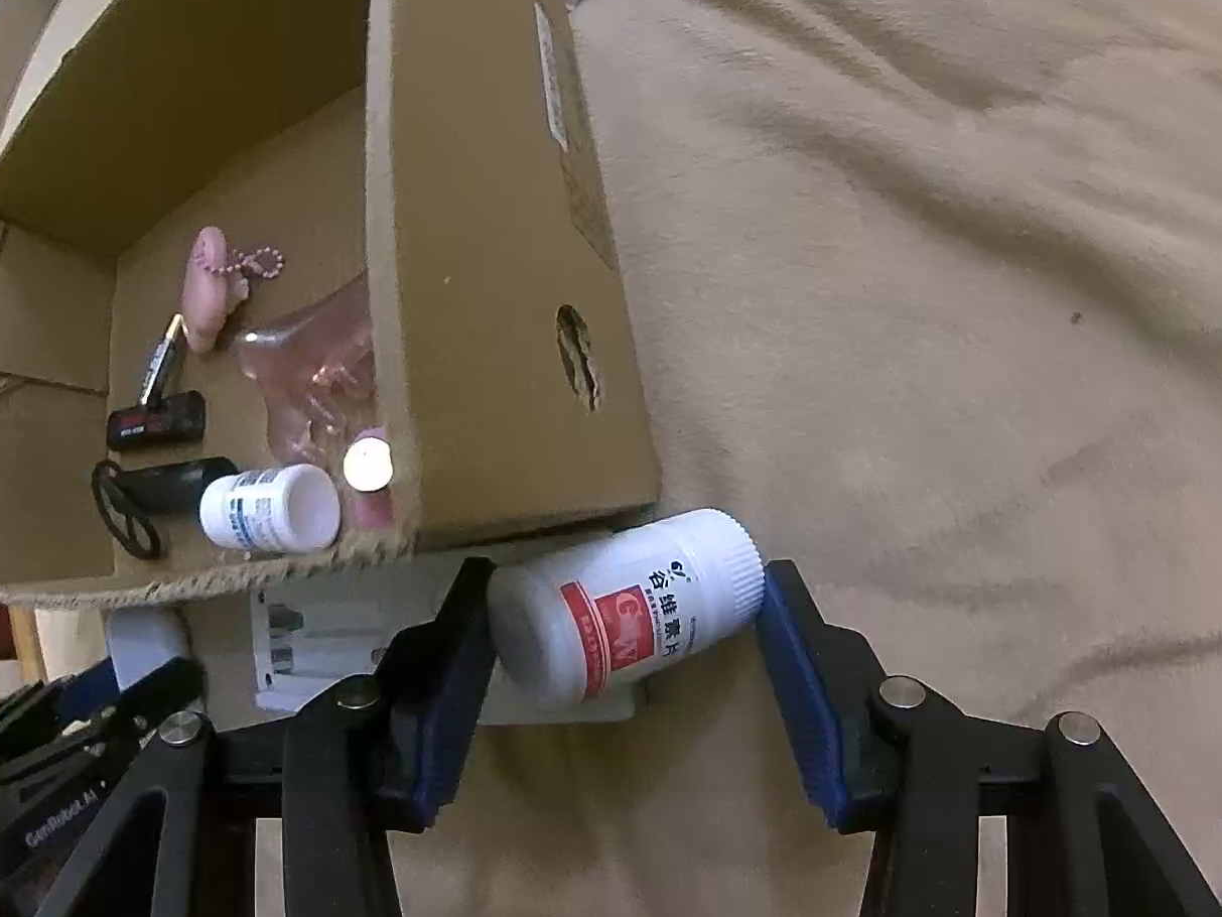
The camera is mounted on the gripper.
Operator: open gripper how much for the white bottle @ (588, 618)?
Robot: 2.5 centimetres
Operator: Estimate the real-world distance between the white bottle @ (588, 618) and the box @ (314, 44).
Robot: 20.9 centimetres
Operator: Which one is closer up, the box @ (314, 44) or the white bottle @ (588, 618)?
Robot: the white bottle
